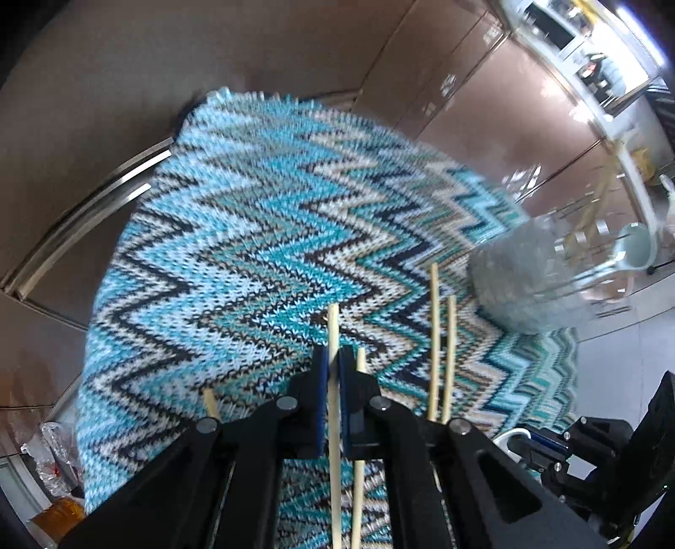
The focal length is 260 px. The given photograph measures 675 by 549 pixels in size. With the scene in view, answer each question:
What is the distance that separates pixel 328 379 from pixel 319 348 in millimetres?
17

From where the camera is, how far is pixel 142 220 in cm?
13.2

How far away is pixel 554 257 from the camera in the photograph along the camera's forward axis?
5.26 inches

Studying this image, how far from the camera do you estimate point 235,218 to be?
0.154 m

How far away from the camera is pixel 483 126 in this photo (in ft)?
2.218

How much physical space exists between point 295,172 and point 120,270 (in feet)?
0.464

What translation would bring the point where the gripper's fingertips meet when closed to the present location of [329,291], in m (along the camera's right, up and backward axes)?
(-0.003, 0.031, -0.031)

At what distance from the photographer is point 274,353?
138 millimetres

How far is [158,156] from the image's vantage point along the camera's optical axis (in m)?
0.189

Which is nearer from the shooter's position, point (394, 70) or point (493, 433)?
point (493, 433)

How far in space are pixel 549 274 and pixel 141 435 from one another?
27.9 cm

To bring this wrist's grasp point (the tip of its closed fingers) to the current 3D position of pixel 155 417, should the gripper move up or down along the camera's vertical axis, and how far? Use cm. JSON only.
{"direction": "down", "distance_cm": 3.7}

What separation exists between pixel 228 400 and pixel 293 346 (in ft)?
0.162

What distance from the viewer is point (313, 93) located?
290 mm

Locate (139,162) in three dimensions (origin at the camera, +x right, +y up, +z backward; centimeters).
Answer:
(-18.9, 11.8, -17.7)

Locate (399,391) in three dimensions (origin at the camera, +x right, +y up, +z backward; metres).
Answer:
(0.043, -0.070, -0.156)

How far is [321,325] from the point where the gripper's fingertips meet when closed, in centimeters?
2.6

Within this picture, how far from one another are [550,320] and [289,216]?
251 millimetres

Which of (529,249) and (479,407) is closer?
(529,249)

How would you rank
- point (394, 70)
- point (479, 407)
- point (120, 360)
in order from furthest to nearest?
point (394, 70) > point (479, 407) > point (120, 360)

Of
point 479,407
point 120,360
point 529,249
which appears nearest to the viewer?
point 120,360

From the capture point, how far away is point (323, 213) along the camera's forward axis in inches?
6.98

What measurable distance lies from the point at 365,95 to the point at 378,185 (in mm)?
315

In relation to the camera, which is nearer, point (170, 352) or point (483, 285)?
point (170, 352)

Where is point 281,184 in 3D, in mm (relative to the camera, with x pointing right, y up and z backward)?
(-38, 71, -174)

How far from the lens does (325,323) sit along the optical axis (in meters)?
0.155

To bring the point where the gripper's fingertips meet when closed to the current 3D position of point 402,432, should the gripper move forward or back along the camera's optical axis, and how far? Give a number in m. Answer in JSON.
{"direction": "back", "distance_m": 0.064}
